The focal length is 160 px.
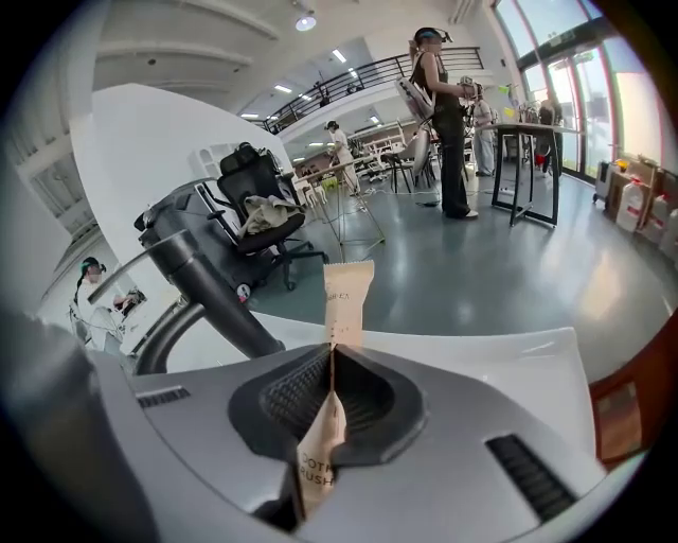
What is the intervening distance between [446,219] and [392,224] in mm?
513

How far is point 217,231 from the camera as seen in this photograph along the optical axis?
43.55 inches

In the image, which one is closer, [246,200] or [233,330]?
[233,330]

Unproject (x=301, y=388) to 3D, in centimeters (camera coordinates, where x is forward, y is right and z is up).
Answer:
(7.4, -2.0, -6.6)

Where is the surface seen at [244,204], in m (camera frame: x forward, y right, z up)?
(1.216, -0.802, 0.549)

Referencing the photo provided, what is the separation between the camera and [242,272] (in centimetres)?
129.0

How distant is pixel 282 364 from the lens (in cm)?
7.6

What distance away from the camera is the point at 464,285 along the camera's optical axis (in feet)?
2.282

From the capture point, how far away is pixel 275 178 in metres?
1.247

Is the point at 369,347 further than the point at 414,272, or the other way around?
the point at 414,272

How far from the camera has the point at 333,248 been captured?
1.512 m

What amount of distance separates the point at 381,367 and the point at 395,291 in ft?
2.743

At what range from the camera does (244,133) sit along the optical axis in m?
2.415

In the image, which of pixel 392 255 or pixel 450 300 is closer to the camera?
pixel 450 300

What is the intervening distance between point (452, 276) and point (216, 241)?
1.659 meters

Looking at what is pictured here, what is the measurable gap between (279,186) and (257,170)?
24.1 cm

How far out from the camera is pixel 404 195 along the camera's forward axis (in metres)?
2.148
